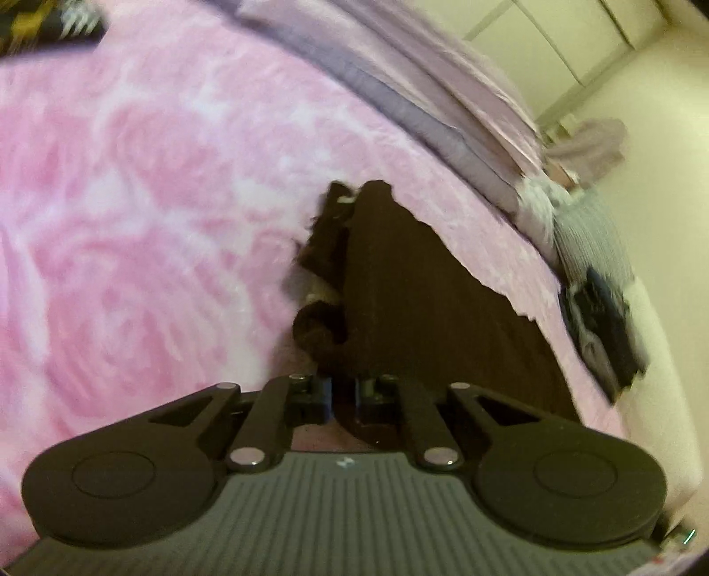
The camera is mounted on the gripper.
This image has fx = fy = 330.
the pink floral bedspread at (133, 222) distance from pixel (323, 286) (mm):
131
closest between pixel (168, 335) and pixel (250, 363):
pixel (168, 335)
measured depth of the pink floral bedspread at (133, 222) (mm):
162
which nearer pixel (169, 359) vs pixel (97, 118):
pixel (169, 359)
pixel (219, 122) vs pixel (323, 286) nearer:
pixel (323, 286)
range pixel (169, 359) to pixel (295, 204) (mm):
174
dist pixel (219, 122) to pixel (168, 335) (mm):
218
